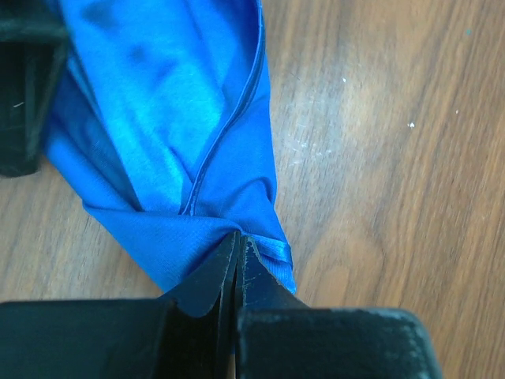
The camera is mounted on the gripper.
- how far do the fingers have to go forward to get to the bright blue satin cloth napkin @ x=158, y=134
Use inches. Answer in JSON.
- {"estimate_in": 1.4}
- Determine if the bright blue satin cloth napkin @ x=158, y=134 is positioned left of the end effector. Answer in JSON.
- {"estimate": true}
